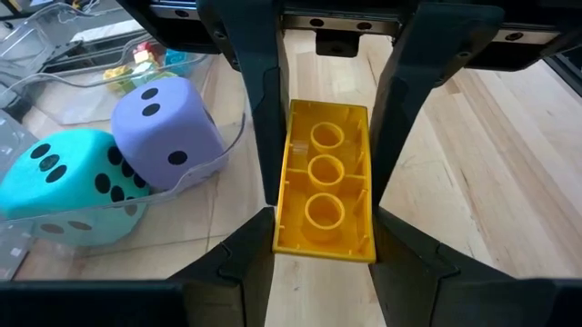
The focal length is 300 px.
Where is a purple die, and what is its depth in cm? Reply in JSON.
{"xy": [166, 135], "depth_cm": 25.2}
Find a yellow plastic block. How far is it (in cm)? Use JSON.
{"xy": [324, 209], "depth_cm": 10.2}
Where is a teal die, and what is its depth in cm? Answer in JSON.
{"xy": [71, 176], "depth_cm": 22.5}
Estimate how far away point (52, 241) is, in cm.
26.5
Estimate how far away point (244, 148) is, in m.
0.327
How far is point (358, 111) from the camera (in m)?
0.120
